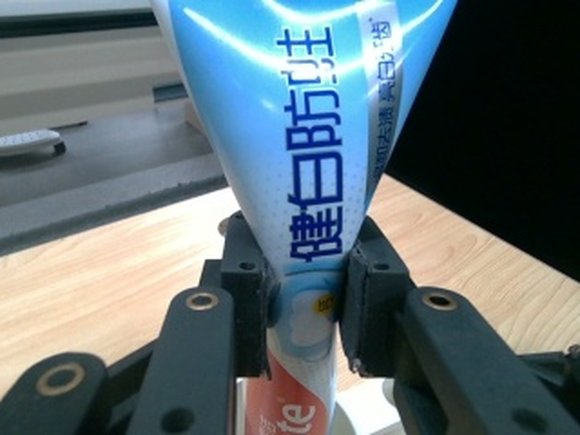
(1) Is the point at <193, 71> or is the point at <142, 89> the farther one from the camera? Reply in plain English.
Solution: The point at <142, 89> is further.
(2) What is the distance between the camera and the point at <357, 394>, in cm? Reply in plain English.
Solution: Maybe 19.6 centimeters.
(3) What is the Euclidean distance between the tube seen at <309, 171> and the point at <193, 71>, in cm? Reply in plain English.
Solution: 2.9 centimeters or so.
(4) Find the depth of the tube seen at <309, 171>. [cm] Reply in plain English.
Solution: Approximately 7.8 centimeters.
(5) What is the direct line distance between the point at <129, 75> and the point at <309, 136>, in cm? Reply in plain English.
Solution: Looks like 153.1 centimeters.
